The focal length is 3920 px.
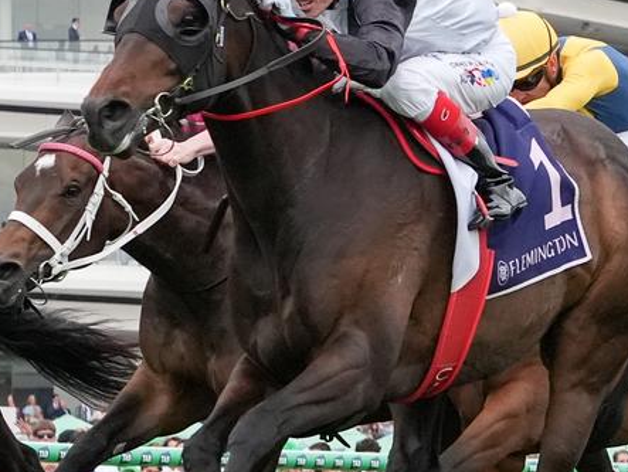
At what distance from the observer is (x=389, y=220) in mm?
10585

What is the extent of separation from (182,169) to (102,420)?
112cm

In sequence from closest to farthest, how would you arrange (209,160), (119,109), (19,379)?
(119,109) < (209,160) < (19,379)

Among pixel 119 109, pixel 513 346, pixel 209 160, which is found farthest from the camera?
pixel 209 160

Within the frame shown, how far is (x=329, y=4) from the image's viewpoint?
11024mm

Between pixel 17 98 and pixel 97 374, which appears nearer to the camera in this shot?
pixel 97 374

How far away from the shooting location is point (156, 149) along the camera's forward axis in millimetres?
13505

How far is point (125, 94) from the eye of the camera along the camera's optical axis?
9505mm

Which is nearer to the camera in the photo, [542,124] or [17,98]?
[542,124]

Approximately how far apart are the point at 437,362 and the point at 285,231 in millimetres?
792

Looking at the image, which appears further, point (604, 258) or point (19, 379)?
point (19, 379)

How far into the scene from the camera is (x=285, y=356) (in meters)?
10.4

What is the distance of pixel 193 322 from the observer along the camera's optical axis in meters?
13.4

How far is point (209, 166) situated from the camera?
13.9m

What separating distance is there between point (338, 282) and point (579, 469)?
528 centimetres

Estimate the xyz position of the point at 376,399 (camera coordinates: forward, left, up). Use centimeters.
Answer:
(1019, -16, -42)

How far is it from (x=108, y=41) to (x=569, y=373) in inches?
1885

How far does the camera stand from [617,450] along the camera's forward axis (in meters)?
27.3

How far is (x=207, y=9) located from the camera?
9730 mm

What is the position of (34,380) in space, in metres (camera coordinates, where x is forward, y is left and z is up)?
(54.19, 3.85, -2.00)

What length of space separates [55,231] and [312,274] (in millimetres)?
2774

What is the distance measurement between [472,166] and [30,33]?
161 ft

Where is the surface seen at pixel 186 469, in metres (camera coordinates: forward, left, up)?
(10.52, 0.34, -0.63)
